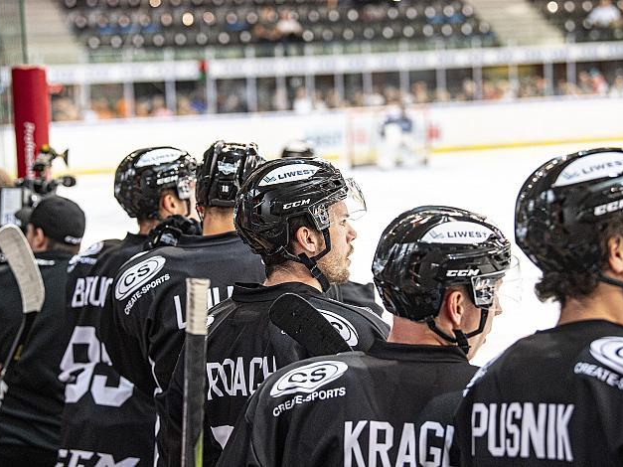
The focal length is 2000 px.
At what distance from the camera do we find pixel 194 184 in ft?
21.2

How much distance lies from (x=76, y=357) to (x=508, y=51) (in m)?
31.9

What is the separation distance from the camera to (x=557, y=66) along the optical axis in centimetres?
3805

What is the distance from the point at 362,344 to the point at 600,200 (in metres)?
1.19

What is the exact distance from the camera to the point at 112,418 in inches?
232

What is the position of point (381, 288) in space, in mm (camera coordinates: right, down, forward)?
(126, 100, 3630)

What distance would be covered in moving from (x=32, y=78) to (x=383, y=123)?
21402 millimetres

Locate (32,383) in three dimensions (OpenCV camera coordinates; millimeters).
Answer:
(-917, 491, 6558)

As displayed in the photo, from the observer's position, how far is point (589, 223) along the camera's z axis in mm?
3034

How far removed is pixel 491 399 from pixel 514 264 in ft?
2.82

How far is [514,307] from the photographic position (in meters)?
11.8

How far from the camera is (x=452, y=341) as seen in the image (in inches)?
139

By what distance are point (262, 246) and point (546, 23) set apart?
37284mm

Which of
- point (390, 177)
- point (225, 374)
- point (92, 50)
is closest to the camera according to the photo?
point (225, 374)

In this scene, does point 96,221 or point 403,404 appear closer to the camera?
point 403,404

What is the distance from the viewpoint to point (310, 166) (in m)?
4.44

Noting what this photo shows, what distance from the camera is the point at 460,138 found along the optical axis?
35.5 meters

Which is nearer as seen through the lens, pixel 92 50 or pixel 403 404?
pixel 403 404

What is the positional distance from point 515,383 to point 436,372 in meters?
0.38

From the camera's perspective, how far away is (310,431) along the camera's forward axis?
11.4 ft

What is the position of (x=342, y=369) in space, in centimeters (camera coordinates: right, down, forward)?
(5, 24, 351)

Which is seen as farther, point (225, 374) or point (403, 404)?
point (225, 374)

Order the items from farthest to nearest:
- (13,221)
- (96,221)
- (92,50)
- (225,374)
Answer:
1. (92,50)
2. (96,221)
3. (13,221)
4. (225,374)
